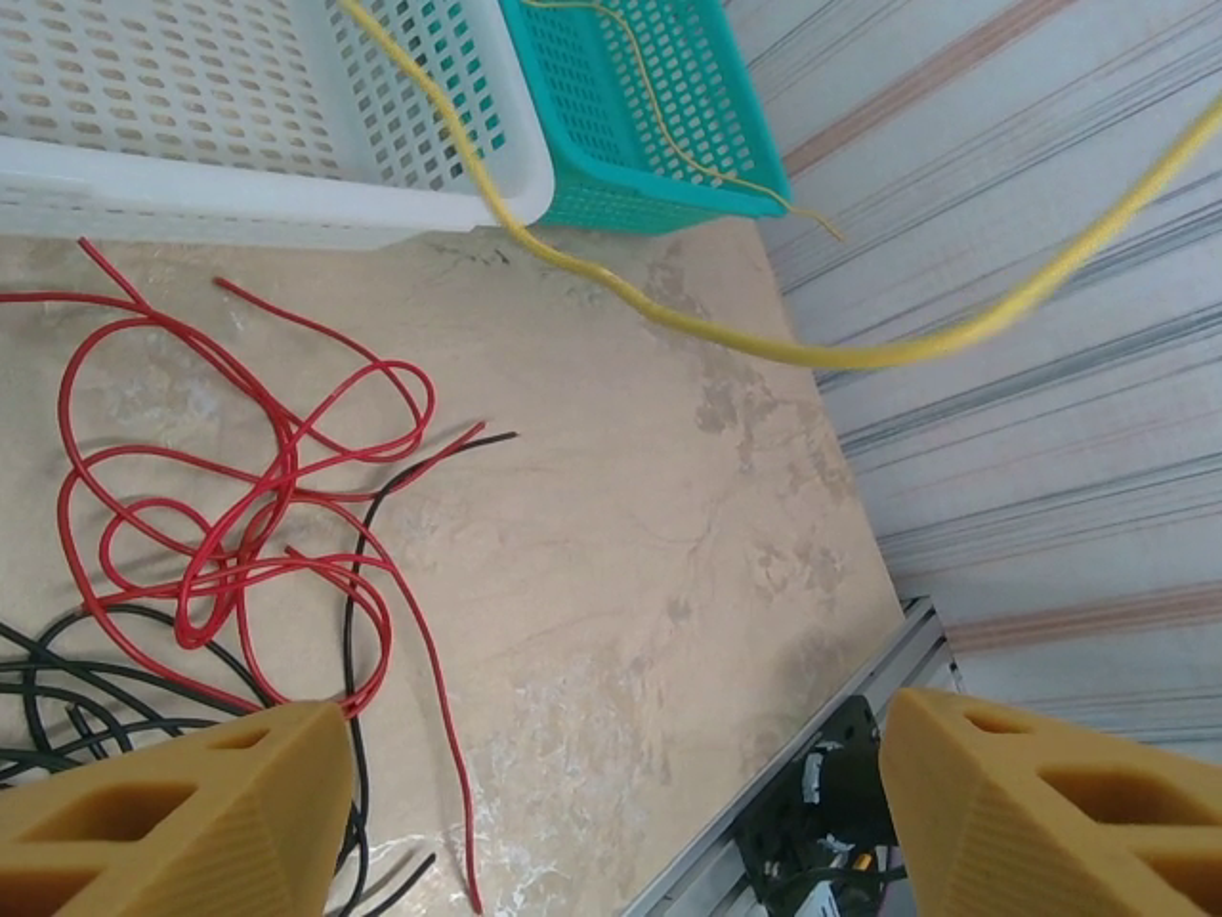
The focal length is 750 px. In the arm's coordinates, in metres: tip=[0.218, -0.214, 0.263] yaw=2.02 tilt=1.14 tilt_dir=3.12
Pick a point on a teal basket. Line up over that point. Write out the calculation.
Teal basket: at (621, 182)
Going straight down, the gripper lands at: (100, 795)
Gap right in the image ≈ 0.136 m
Gap up in the image ≈ 0.304 m
Image right, in the arm's axes = (cos(yaw), sin(yaw)) = (cos(2.02), sin(2.02)) = (-0.434, 0.901)
Image up, in the arm's axes = (-sin(yaw), cos(yaw)) = (-0.901, -0.434)
Move = gap right × image right + gap up × image up = 0.136 × (-0.434, 0.901) + 0.304 × (-0.901, -0.434) = (-0.333, -0.009) m
New position = tip + move = (0.218, -0.214) + (-0.333, -0.009) = (-0.115, -0.223) m
Length of the move = √((-0.333)² + (-0.009)²) = 0.333 m
Lined up before the move (within 0.02 m)? 0.333 ≥ 0.02, so no
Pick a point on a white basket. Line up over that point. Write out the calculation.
White basket: at (243, 123)
Going straight down, the gripper lands at: (100, 795)
Gap right in the image ≈ -0.028 m (measured parallel to the ground, though from here the point appears right of the landing spot)
Gap up in the image ≈ 0.297 m
Image right, in the arm's axes = (cos(yaw), sin(yaw)) = (cos(2.02), sin(2.02)) = (-0.434, 0.901)
Image up, in the arm's axes = (-sin(yaw), cos(yaw)) = (-0.901, -0.434)
Move = gap right × image right + gap up × image up = -0.028 × (-0.434, 0.901) + 0.297 × (-0.901, -0.434) = (-0.255, -0.154) m
New position = tip + move = (0.218, -0.214) + (-0.255, -0.154) = (-0.037, -0.368) m
Length of the move = √((-0.255)² + (-0.154)²) = 0.298 m
Lined up before the move (within 0.02 m)? 0.298 ≥ 0.02, so no
